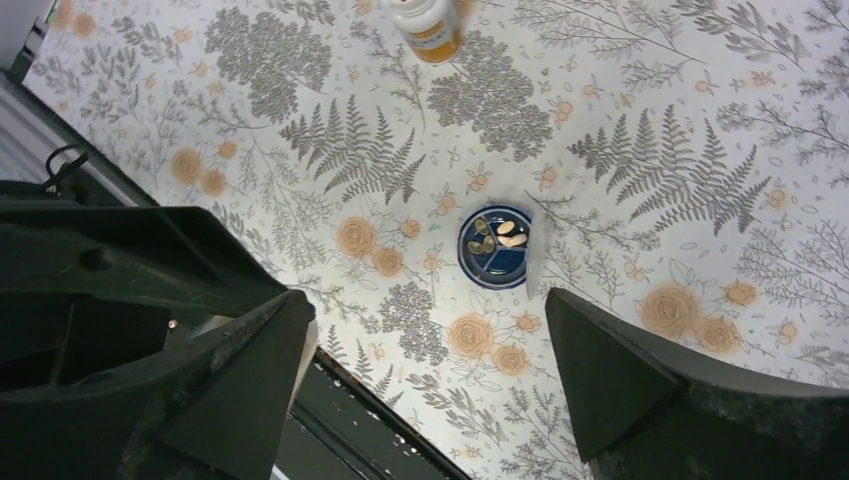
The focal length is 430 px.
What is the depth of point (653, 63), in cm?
36.2
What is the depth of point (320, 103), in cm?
43.5
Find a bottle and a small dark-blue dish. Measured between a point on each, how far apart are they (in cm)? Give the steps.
Bottle: at (426, 19), depth ~ 32.4 cm
Small dark-blue dish: at (494, 269), depth ~ 39.2 cm
Difference across the image ~ 20.1 cm
Depth difference = 39.2 - 32.4 = 6.8 cm
Distance = sqrt(difference across the image**2 + depth difference**2) = sqrt(20.1**2 + 6.8**2) = 21.2 cm
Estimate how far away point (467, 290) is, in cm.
40.6
